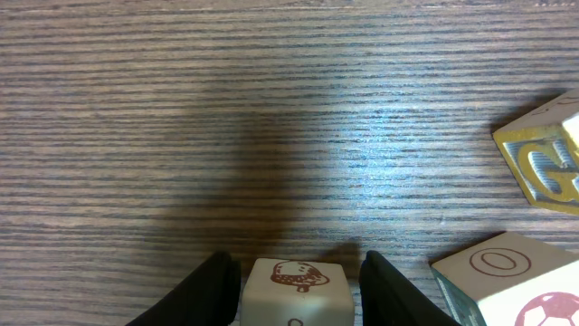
Prompt: Does moving the A-lettered cube at [296, 291] leftward, as the camera sees it, eat into the gap between it and the animal cube at [537, 139]?
Response: No.

Prompt: Poking the animal cube at [537, 139] so it drifts away from the A-lettered cube at [296, 291]: right or left side, as the camera sees it?
Response: Left.

